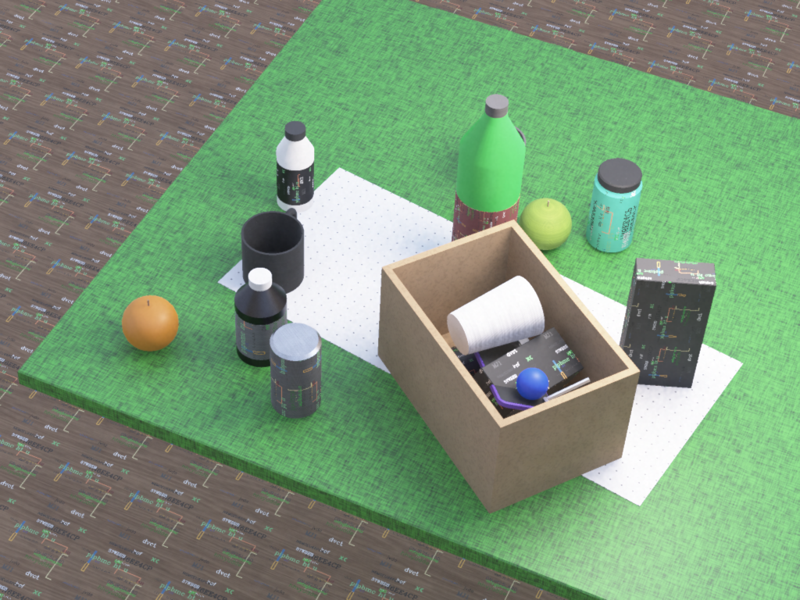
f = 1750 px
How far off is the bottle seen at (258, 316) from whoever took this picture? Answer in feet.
Around 7.5 feet
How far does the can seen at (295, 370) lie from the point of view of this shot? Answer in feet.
Around 7.3 feet
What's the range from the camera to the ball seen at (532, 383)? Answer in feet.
Around 7.0 feet
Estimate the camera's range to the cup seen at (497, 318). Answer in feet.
Around 7.2 feet
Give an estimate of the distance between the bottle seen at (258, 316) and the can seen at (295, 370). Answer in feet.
Around 0.3 feet
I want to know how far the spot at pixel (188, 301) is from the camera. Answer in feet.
Around 8.0 feet
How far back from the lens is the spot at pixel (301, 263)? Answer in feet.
Around 8.0 feet
